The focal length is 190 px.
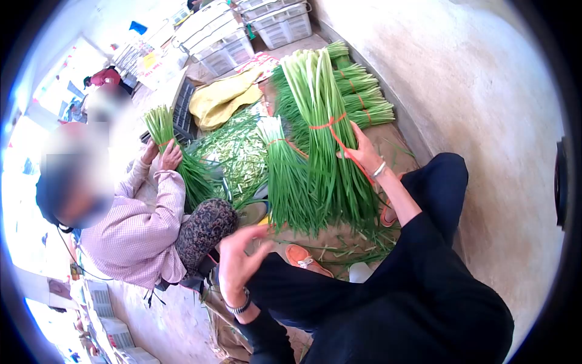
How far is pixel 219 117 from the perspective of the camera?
1068 millimetres

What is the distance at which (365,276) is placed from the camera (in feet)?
1.786

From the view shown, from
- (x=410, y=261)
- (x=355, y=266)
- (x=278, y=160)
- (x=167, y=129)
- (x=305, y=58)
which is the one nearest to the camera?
(x=305, y=58)

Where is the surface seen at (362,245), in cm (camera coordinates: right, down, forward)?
(32.5, 26.0, 70.8)

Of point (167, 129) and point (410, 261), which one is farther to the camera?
point (167, 129)

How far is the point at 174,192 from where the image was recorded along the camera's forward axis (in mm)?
590

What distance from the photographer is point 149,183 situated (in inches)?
27.54

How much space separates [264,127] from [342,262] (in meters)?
0.720

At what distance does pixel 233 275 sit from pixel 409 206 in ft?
1.206

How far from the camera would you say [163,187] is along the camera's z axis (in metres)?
0.580

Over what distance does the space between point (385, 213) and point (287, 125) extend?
2.127 feet

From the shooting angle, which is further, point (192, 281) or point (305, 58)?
point (192, 281)

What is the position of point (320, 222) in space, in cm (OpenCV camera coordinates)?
(14.8, 16.4, 78.1)

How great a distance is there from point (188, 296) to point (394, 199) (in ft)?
3.865

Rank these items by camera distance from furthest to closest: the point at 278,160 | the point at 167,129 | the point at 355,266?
the point at 278,160, the point at 355,266, the point at 167,129

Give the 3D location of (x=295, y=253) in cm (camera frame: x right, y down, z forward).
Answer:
(4.0, 30.0, 76.7)

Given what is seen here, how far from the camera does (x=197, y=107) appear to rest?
40.30 inches

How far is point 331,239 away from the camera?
759mm

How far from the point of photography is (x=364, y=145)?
0.379 meters

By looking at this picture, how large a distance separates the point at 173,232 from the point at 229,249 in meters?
0.385

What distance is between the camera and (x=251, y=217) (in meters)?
0.843

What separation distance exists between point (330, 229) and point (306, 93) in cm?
60.3

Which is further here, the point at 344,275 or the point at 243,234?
the point at 344,275
